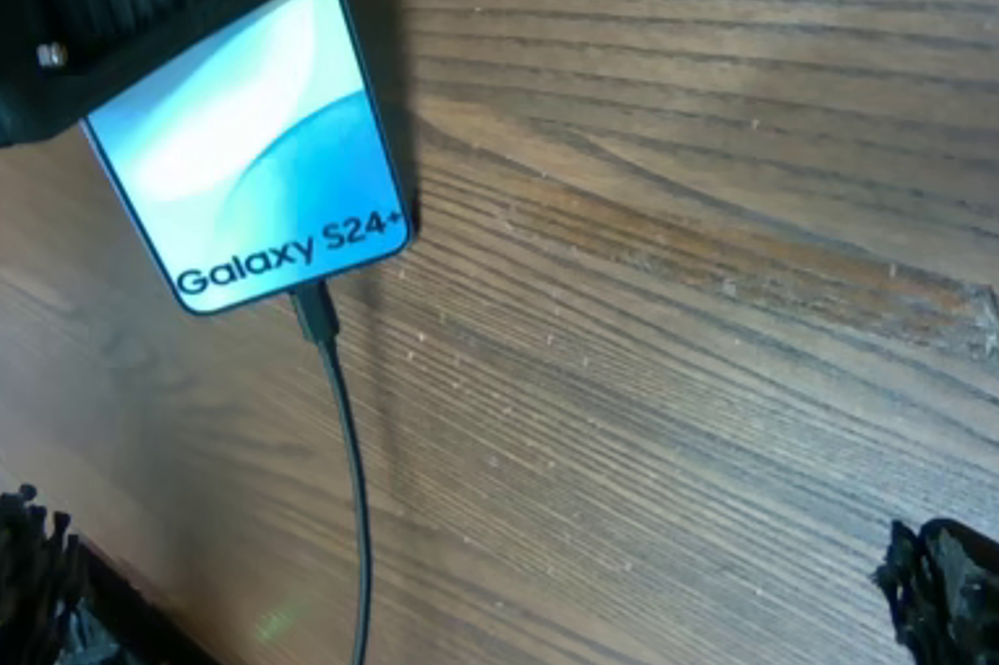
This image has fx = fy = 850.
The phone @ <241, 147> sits 24.0 cm from the camera.
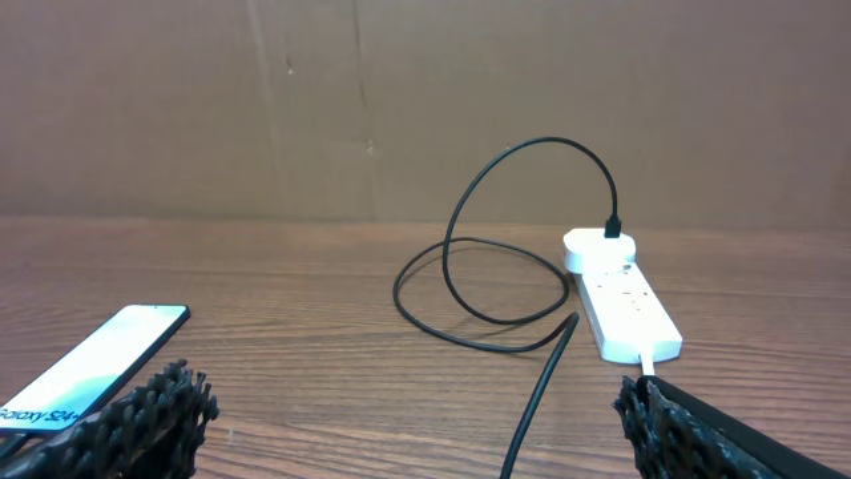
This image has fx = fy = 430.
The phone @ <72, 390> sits 35.1 cm from the camera.
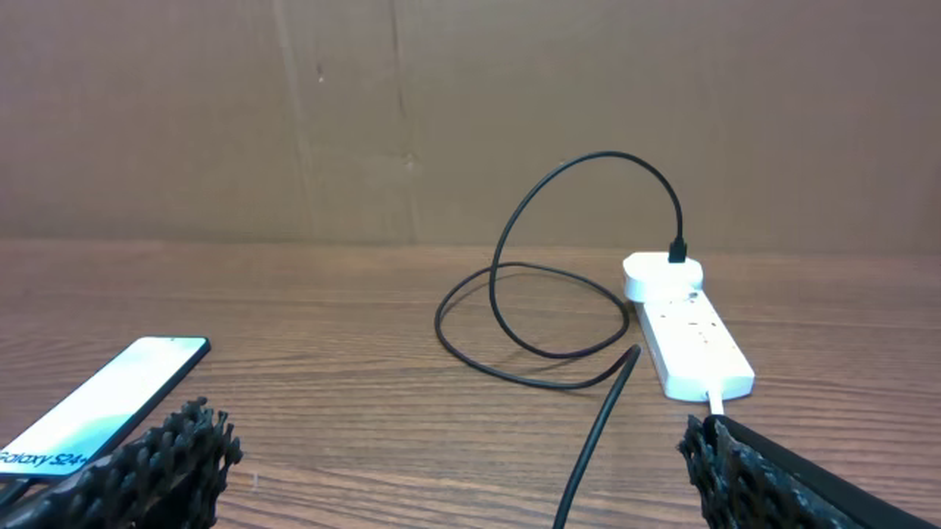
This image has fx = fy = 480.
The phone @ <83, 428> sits 35.5 cm from the camera.
